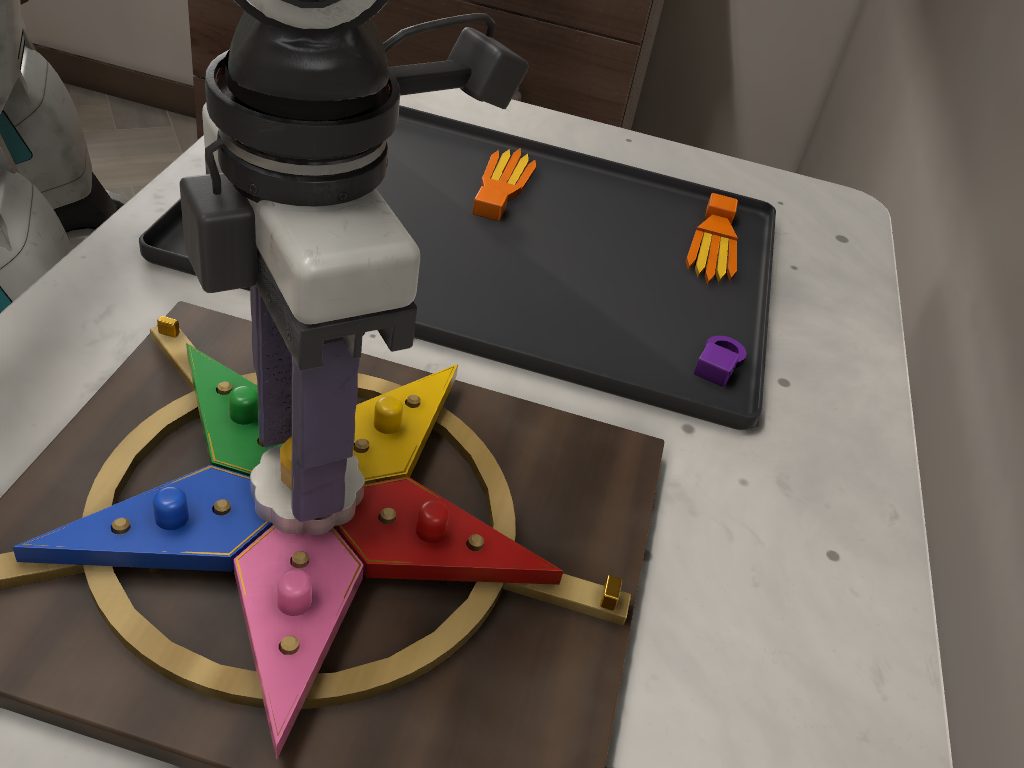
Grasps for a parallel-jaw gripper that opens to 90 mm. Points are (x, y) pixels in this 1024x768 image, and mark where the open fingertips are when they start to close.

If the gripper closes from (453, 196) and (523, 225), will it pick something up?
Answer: Yes

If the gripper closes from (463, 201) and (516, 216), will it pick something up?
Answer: Yes

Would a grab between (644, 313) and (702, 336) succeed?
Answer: No

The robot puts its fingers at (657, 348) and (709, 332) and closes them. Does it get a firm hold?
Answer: No

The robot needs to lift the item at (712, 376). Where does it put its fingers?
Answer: [[684, 356], [745, 382]]

